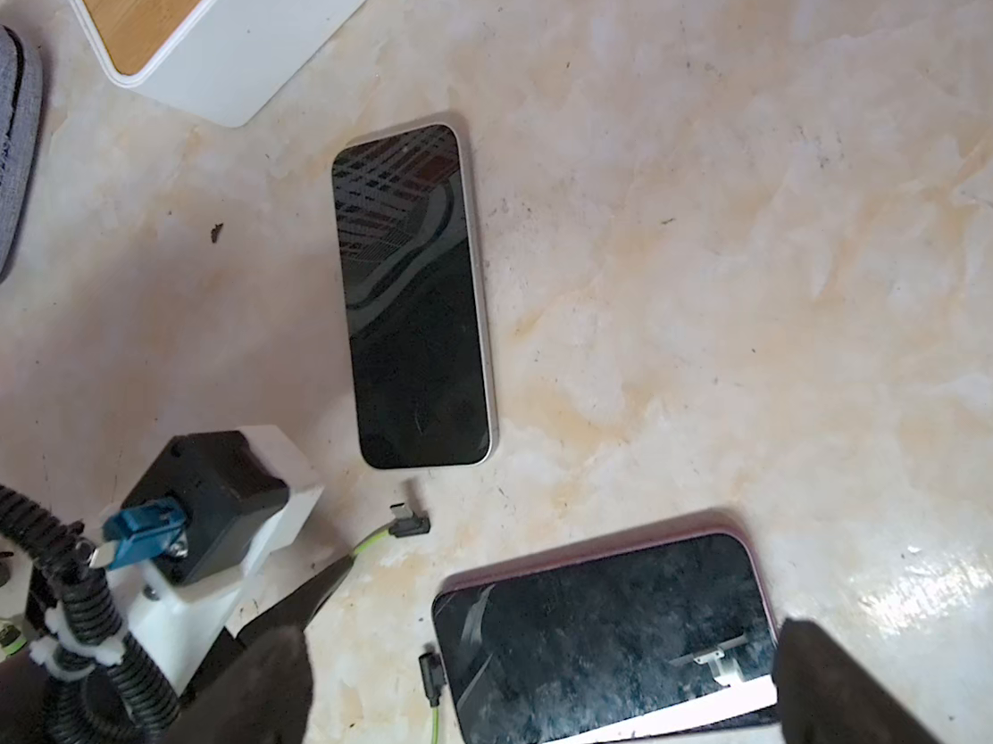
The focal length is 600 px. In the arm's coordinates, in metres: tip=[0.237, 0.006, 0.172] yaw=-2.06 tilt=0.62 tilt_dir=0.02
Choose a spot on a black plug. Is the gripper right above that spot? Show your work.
Black plug: pixel (430, 657)
Spot straight below the gripper: (670, 493)
Error right in the image ≈ -0.113 m
Error up in the image ≈ -0.079 m
Image right, in the arm's axes = (cos(yaw), sin(yaw)) = (cos(-2.06), sin(-2.06)) = (-0.470, -0.883)
Image up, in the arm's axes = (-sin(yaw), cos(yaw)) = (0.883, -0.470)
Move = error right * image right + error up * image up = -0.113 * (-0.470, -0.883) + (-0.079) * (0.883, -0.470) = (-0.017, 0.137) m
Target = tip + move = (0.237, 0.006) + (-0.017, 0.137) = (0.220, 0.143) m
Length of the move = sqrt((-0.017)^2 + 0.137^2) = 0.138 m
Lined up (within 0.02 m)? 0.138 >= 0.02, so no
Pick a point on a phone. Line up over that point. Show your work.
Phone: pixel (400, 177)
Spot straight below the gripper: (670, 493)
Error right in the image ≈ -0.122 m
Error up in the image ≈ 0.133 m
Image right, in the arm's axes = (cos(yaw), sin(yaw)) = (cos(-2.06), sin(-2.06)) = (-0.470, -0.883)
Image up, in the arm's axes = (-sin(yaw), cos(yaw)) = (0.883, -0.470)
Move = error right * image right + error up * image up = -0.122 * (-0.470, -0.883) + 0.133 * (0.883, -0.470) = (0.175, 0.045) m
Target = tip + move = (0.237, 0.006) + (0.175, 0.045) = (0.412, 0.051) m
Length of the move = sqrt(0.175^2 + 0.045^2) = 0.181 m
Lined up already (within 0.02 m)? 0.181 >= 0.02, so no
